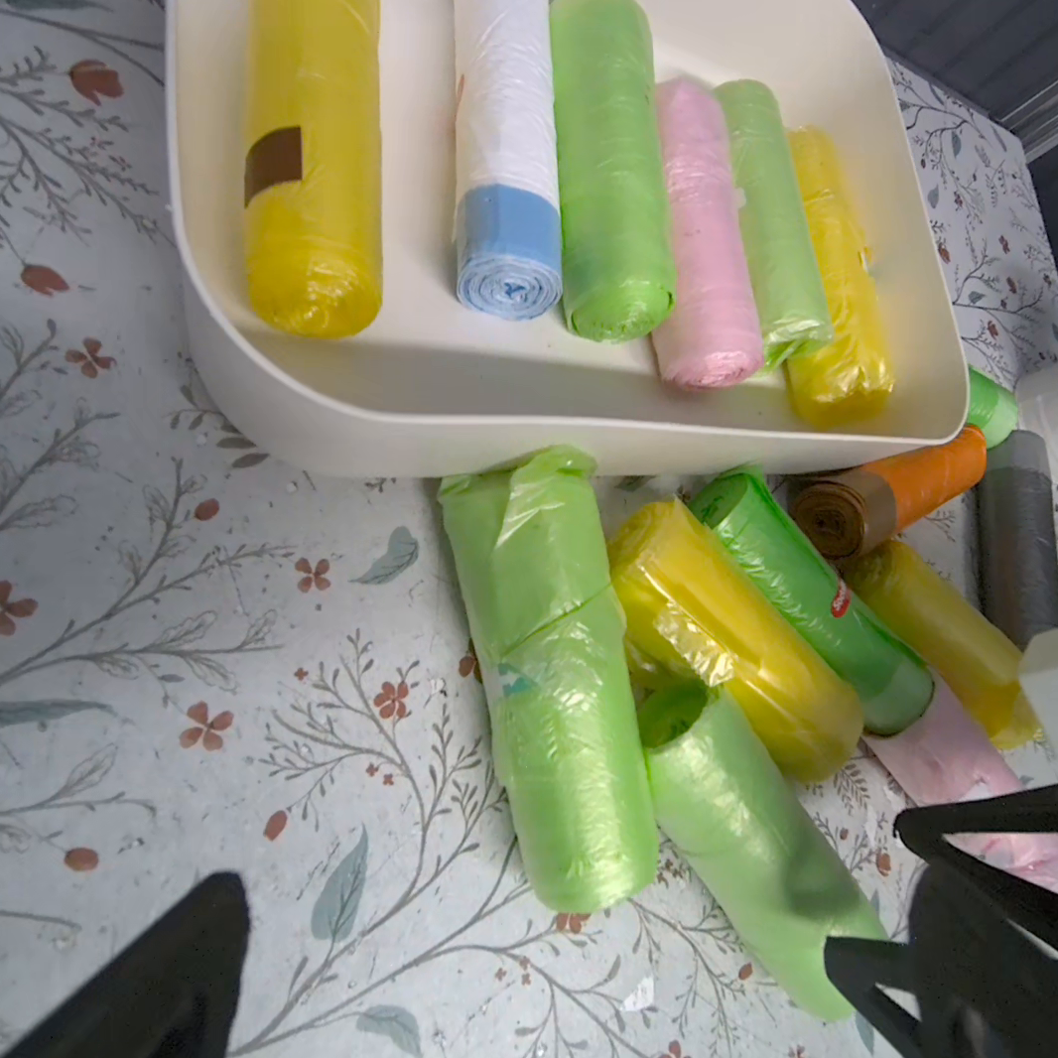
### Horizontal direction for moving the pale green trash-bag roll located at 524,519 to the small yellow roll located at 312,97? (left/right)
Left

### Can you confirm whether the pale green trash-bag roll located at 524,519 is narrower than 12 centimetres? (Y/N)
Y

### Tell me if the small yellow roll located at 312,97 is up or down from the pale green trash-bag roll located at 524,519 in this photo.
Up

